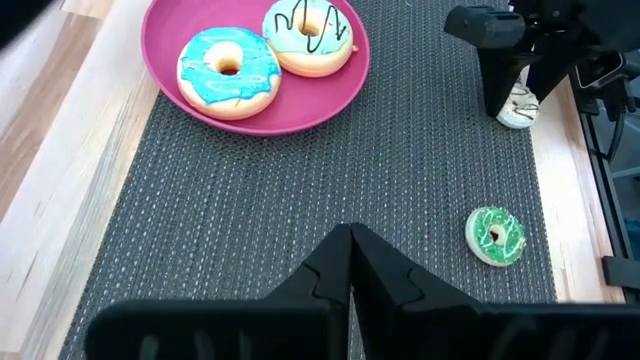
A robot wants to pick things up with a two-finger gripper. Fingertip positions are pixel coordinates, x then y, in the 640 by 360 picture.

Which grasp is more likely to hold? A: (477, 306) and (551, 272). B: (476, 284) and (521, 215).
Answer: B

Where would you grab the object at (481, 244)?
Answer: [[470, 199], [507, 278]]

